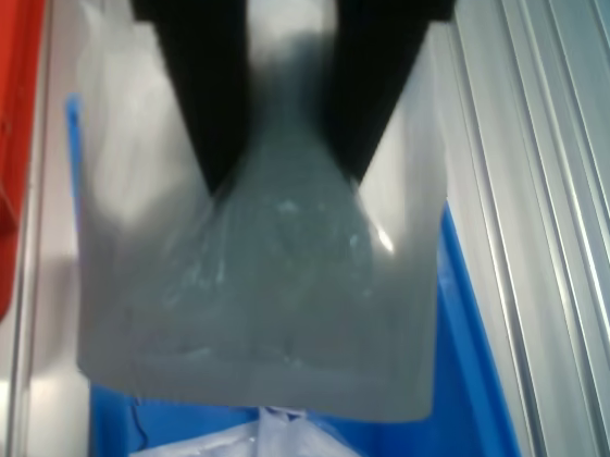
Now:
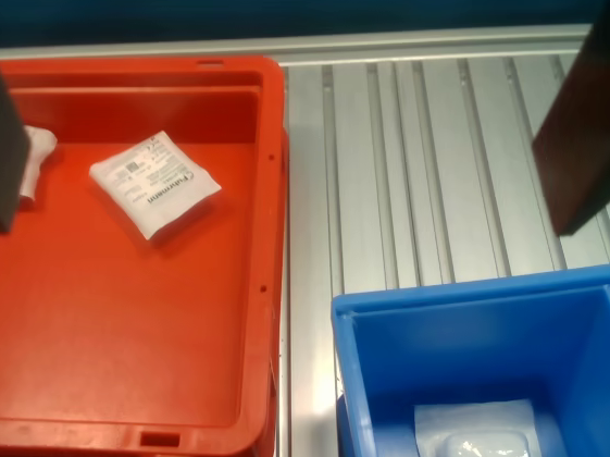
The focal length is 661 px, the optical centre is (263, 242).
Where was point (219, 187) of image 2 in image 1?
out of view
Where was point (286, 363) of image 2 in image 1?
[38, 196]
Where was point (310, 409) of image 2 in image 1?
[62, 250]
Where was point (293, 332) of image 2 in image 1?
[48, 160]
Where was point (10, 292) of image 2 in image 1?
out of view
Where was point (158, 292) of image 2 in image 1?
out of view
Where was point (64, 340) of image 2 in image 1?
out of view
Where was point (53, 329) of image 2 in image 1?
out of view
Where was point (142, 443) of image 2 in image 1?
out of view
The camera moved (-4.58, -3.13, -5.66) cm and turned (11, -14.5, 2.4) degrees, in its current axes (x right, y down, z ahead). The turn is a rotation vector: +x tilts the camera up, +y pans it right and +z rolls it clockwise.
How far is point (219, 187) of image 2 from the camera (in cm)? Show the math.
Same point in image 1: out of view, so can't triangulate
Estimated depth ~ 50.9 cm
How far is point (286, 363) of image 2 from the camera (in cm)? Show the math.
Same point in image 1: (38, 196)
Lens distortion: small
Corrected for the turn = (38, 196) rotated by (-11, 14.5, -2.4) degrees = (214, 329)
Parallax in x = 214 - 286 = -72 px
Pixels from centre = 214 - 263 = -49 px
Depth = (focal length * move right - pixels from centre * move ahead) / parallax = (661 * (-4.58) - (-49) * (-5.66)) / (-72) = (-3027.38 - 277.34) / (-72) = -3304.72 / (-72) = 45.9 cm
